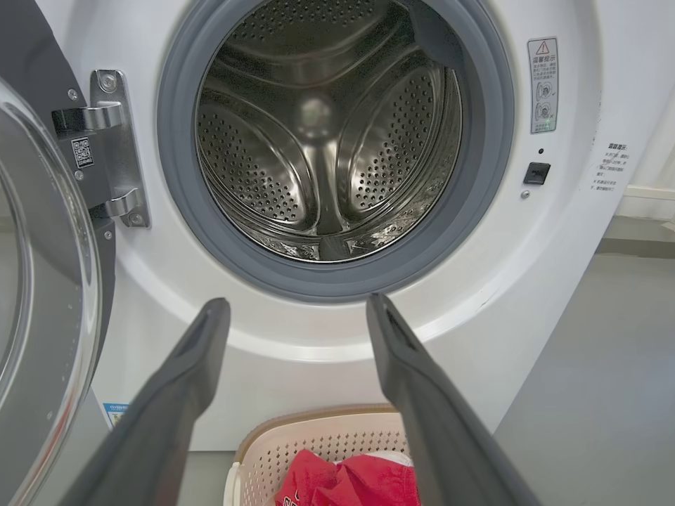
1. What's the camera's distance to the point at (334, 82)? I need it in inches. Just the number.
21.3
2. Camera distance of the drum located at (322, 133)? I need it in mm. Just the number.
593
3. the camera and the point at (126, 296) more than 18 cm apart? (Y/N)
Y.
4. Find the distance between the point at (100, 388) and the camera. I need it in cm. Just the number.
39.3
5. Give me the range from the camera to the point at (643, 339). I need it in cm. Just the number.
84.7
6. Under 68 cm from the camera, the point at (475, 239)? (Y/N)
Y.
